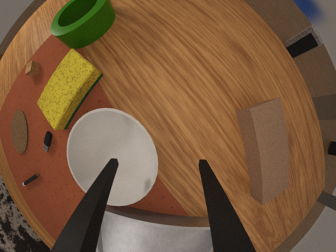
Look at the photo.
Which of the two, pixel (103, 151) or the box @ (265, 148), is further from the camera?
Pixel (103, 151).

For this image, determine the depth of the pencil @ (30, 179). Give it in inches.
5.9 in.

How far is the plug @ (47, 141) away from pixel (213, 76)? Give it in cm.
27.8 cm.

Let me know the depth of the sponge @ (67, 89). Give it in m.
0.134 m.

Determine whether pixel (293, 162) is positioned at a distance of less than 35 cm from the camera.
Yes.

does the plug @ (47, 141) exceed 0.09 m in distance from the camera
Yes.

